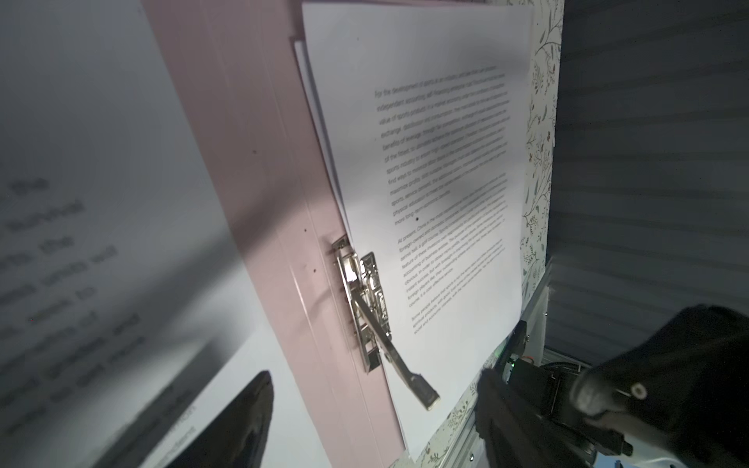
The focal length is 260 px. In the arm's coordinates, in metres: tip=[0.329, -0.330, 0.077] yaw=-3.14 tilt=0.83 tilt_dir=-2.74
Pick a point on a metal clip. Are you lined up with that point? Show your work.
Metal clip: pixel (360, 275)
Spot straight below the gripper: (294, 329)
Error right in the image ≈ 0.041 m
Error up in the image ≈ 0.017 m
Image right, in the arm's axes = (cos(yaw), sin(yaw)) = (cos(-3.14), sin(-3.14)) = (-1.000, -0.002)
Image up, in the arm's axes = (-sin(yaw), cos(yaw)) = (0.002, -1.000)
Move = error right × image right + error up × image up = 0.041 × (-1.000, -0.002) + 0.017 × (0.002, -1.000) = (-0.041, -0.017) m
Goal = tip + move = (0.329, -0.330) + (-0.041, -0.017) = (0.288, -0.347) m
Length of the move = √((-0.041)² + (-0.017)²) = 0.044 m
Lined up (within 0.02 m)? 0.044 ≥ 0.02, so no
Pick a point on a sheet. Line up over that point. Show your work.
Sheet: pixel (419, 73)
Spot straight below the gripper: (294, 329)
Error right in the image ≈ 0.090 m
Error up in the image ≈ 0.132 m
Image right, in the arm's axes = (cos(yaw), sin(yaw)) = (cos(-3.14), sin(-3.14)) = (-1.000, -0.002)
Image up, in the arm's axes = (-sin(yaw), cos(yaw)) = (0.002, -1.000)
Move = error right × image right + error up × image up = 0.090 × (-1.000, -0.002) + 0.132 × (0.002, -1.000) = (-0.090, -0.132) m
Goal = tip + move = (0.329, -0.330) + (-0.090, -0.132) = (0.239, -0.462) m
Length of the move = √((-0.090)² + (-0.132)²) = 0.160 m
Lined up before the move (within 0.02 m)? 0.160 ≥ 0.02, so no
